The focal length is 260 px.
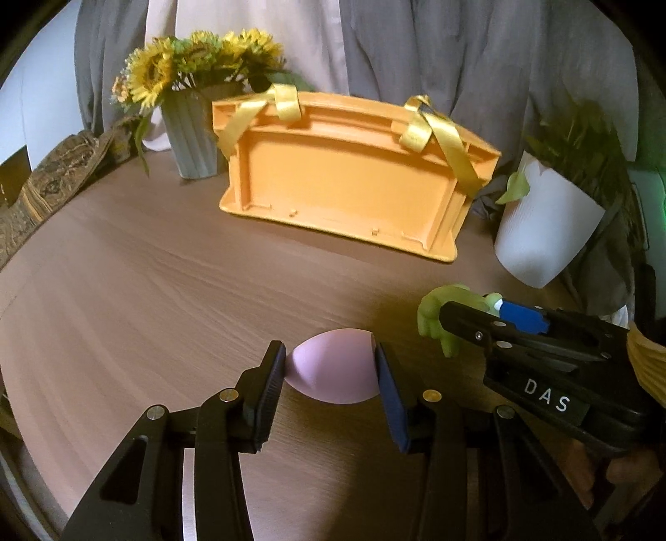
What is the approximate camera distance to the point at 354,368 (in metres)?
0.109

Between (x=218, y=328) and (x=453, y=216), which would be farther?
(x=453, y=216)

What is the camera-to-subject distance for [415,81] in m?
0.296

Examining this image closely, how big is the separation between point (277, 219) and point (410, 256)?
0.155 metres

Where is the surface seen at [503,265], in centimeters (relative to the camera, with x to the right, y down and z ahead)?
(24.2, -2.6, 29.8)

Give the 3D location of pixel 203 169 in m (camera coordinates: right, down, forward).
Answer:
(-0.214, -0.193, 0.366)

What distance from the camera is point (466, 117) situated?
0.288 meters

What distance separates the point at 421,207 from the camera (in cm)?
24.3

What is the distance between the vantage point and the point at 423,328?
17.0 centimetres

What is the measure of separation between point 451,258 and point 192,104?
40.8 cm

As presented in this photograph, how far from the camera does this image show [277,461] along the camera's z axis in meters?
0.127

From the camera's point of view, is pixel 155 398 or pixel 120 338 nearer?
pixel 155 398

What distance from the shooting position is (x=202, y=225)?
28.0 centimetres

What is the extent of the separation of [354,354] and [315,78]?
453mm

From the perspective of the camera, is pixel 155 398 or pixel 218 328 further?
pixel 218 328

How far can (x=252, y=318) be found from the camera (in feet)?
0.655

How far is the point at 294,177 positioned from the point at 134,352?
0.226m

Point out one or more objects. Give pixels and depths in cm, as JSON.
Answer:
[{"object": "orange basket", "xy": [350, 179], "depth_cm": 23.9}, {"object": "pink sponge", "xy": [333, 366], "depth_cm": 11.0}]
